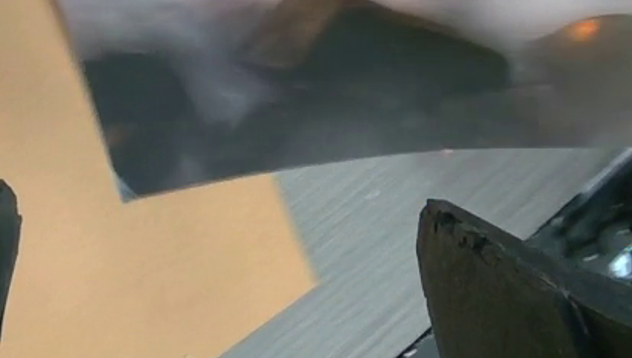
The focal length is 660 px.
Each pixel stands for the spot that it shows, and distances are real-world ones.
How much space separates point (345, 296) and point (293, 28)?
24.3cm

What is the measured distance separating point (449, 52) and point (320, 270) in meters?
0.213

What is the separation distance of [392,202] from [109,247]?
215 millimetres

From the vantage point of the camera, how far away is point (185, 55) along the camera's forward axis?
1.071 feet

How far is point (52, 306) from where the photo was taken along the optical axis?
367 millimetres

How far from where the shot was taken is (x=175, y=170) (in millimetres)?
383

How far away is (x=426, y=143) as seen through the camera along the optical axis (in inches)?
13.42

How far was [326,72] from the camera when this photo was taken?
32.1cm

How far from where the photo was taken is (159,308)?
15.95 inches

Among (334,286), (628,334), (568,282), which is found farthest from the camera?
(334,286)

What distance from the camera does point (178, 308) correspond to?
16.24 inches

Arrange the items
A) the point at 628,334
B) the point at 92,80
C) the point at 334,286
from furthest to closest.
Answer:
the point at 334,286 > the point at 92,80 > the point at 628,334

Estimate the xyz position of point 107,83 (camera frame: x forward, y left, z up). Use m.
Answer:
(0.351, 0.115, 0.053)

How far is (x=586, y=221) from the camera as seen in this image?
24.61 inches

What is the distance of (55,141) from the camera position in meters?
0.349

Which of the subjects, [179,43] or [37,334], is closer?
[179,43]

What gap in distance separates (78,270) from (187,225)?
70 mm

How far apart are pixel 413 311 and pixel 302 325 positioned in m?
0.104

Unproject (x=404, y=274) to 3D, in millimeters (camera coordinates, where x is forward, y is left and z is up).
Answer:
(522, -65, -71)

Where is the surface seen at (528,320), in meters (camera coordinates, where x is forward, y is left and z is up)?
(0.100, -0.030, -0.020)

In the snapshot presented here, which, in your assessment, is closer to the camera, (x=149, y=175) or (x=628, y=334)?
(x=628, y=334)

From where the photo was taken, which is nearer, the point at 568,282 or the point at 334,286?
the point at 568,282

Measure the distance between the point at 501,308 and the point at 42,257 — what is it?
30.9 cm
